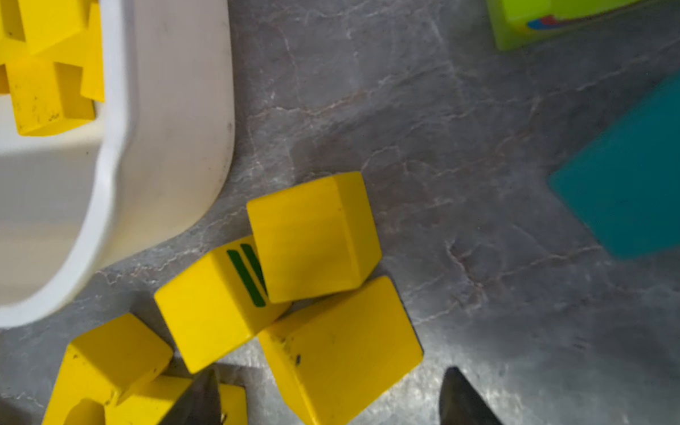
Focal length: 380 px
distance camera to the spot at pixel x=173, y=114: 10 centimetres
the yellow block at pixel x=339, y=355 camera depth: 12 centimetres
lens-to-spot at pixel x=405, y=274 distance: 13 centimetres
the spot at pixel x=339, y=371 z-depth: 12 centimetres
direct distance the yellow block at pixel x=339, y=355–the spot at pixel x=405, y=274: 3 centimetres
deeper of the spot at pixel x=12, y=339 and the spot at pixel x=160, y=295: the spot at pixel x=12, y=339
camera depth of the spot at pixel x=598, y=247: 11 centimetres
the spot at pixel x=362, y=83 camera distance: 13 centimetres
